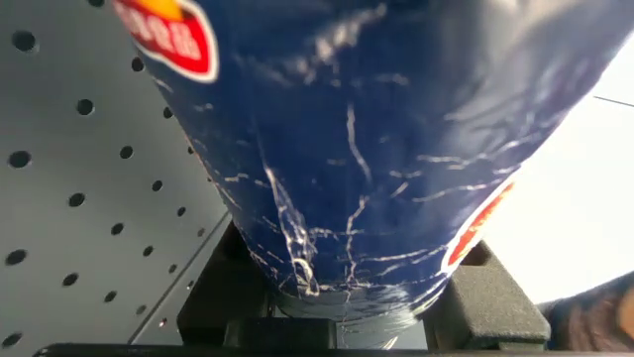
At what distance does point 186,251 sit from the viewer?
19.0cm

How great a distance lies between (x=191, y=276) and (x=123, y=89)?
0.121 metres

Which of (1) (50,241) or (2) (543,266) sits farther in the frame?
(2) (543,266)

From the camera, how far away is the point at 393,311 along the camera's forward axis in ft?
0.250

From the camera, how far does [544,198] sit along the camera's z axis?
271mm

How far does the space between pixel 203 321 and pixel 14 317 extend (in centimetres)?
10.0

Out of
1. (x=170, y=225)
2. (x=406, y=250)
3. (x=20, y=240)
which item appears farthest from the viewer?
(x=170, y=225)

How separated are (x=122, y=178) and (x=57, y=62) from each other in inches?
2.01

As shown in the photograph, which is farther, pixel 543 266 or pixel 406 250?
pixel 543 266

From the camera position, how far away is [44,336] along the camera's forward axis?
0.423 ft

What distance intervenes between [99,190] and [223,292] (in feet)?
0.297

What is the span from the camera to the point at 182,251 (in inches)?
7.35

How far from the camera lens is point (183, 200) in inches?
6.88

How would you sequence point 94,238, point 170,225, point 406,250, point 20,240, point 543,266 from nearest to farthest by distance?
point 406,250 < point 20,240 < point 94,238 < point 170,225 < point 543,266

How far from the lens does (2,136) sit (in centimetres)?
9.8

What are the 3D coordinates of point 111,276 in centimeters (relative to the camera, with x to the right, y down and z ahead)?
(-9.5, 4.3, 14.9)

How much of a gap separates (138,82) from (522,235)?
27.6 cm

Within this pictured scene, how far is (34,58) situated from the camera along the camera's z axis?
0.323 ft

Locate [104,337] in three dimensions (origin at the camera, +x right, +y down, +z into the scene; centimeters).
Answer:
(-10.3, 7.5, 15.5)

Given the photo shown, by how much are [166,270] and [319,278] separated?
0.481ft

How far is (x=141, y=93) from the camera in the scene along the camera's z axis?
5.28 inches

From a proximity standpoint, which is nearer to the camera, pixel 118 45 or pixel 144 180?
pixel 118 45

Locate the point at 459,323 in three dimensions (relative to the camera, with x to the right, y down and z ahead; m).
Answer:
(0.032, 0.031, 0.071)
